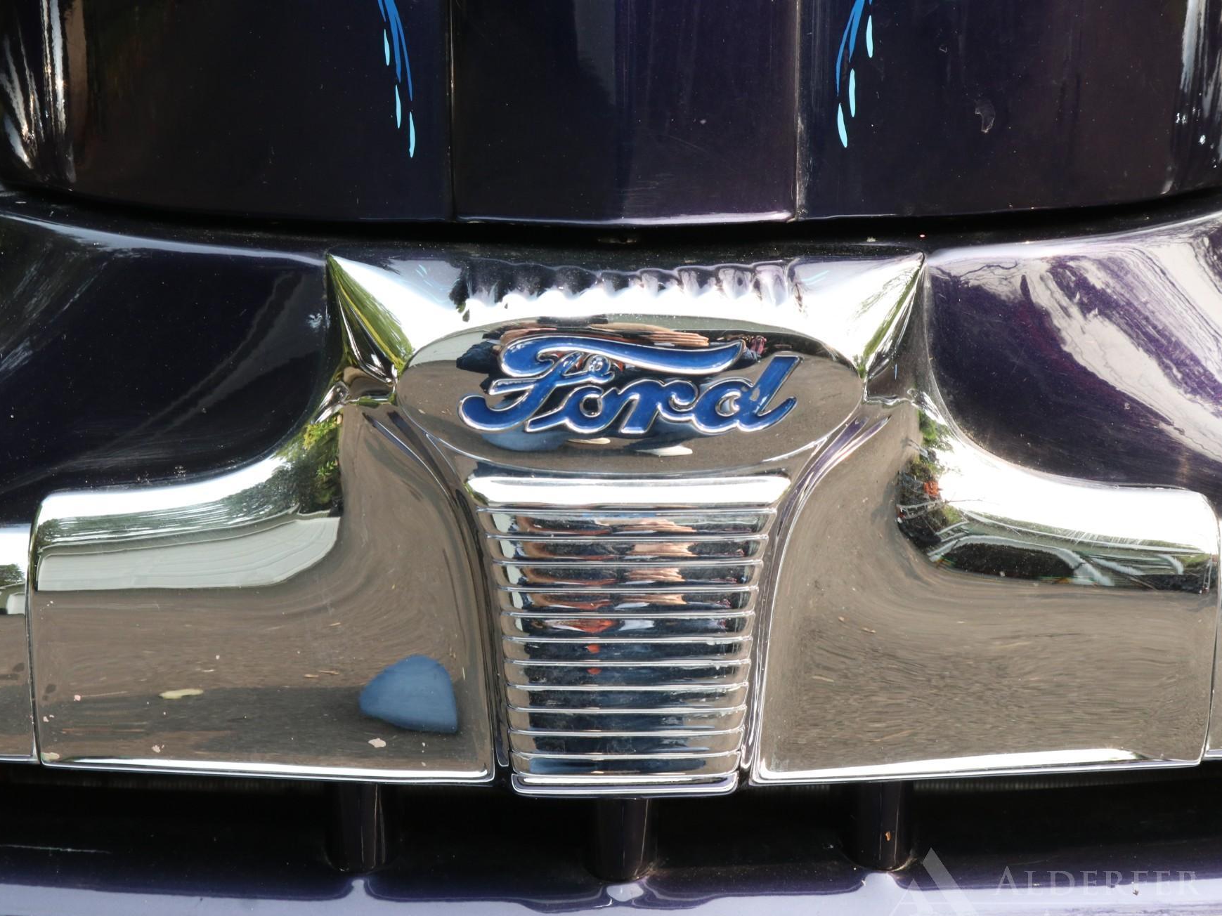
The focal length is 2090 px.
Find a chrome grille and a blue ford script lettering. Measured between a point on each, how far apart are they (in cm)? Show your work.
Chrome grille: at (627, 638), depth ≈ 67.1 cm
Blue ford script lettering: at (623, 399), depth ≈ 64.0 cm
Gap in the image plane ≈ 7.5 cm
Depth gap = 67.1 - 64.0 = 3.1 cm
Straight-line distance = √(gap in the image plane² + depth gap²) = √(7.5² + 3.1²) = 8.1 cm
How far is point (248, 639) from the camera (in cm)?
69.1
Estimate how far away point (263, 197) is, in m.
0.691
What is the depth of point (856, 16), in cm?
65.4
